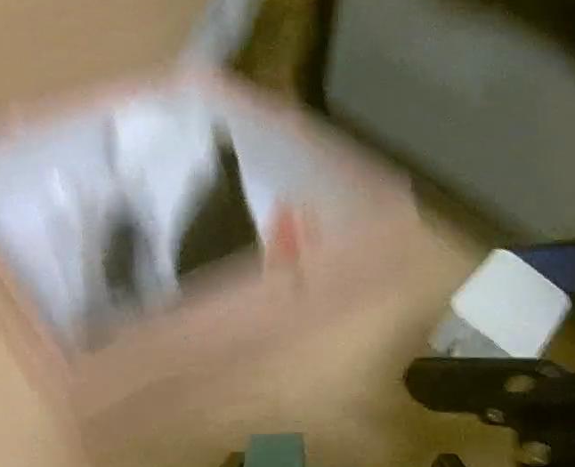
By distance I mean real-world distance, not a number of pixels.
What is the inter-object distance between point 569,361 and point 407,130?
0.586 feet

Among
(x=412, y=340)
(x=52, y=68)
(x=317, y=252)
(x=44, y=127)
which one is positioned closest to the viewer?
(x=317, y=252)

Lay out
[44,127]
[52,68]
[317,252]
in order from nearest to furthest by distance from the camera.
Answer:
1. [317,252]
2. [44,127]
3. [52,68]

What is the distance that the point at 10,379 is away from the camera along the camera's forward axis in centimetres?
30.1

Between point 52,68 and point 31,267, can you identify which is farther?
point 52,68

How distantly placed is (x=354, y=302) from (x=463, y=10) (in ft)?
0.601

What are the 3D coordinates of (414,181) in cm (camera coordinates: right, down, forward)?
(8.2, -3.5, 42.8)

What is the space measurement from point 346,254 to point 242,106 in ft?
0.513

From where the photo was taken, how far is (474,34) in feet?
1.182

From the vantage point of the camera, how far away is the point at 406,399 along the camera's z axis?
309mm

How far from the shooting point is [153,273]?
335 mm

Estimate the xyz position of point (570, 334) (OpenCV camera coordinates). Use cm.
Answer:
(16.3, 5.6, 35.5)

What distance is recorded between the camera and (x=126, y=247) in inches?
13.17

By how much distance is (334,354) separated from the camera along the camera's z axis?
1.082 feet

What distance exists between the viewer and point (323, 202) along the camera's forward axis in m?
0.385

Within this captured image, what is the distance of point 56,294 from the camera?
0.342 meters

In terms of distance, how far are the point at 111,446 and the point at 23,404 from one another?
2.19 inches

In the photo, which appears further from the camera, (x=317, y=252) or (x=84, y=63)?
(x=84, y=63)

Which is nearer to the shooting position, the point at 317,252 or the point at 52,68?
the point at 317,252

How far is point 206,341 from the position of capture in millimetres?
273

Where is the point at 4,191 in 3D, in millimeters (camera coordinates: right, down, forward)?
(-173, -29, 379)

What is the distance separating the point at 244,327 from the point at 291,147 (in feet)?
0.479

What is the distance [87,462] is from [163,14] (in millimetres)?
321
